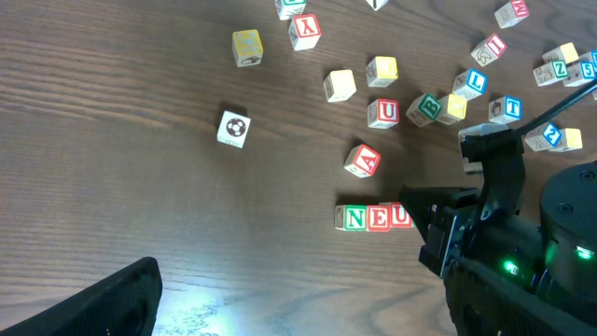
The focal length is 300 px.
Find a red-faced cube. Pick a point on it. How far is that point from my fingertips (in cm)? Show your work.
Where the fingertips would meet: at (297, 276), depth ≈ 9.5 cm
Red-faced cube: at (382, 110), depth ≈ 38.8 cm
Ahead = object depth - fingertip depth = 38.8 - 9.5 = 29.3 cm
Right of the fingertips ≈ 10.6 cm
Down from the fingertips ≈ -10.8 cm
Straight-line distance = sqrt(ahead^2 + right^2 + down^2) = sqrt(29.3^2 + 10.6^2 + (-10.8)^2) = 33.0 cm
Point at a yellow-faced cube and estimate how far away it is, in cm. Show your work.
Pixel: (247, 47)
Edges: (245, 31), (250, 65)
Span in pixels = sqrt((250 - 245)^2 + (65 - 31)^2) = 34 px
True span ≈ 3.9 cm
Depth = focal length * true span / span in pixels = 300 * 3.9 / 34 = 34.4 cm
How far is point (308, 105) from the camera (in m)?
0.397
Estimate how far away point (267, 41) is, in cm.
39.6
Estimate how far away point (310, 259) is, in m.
0.368
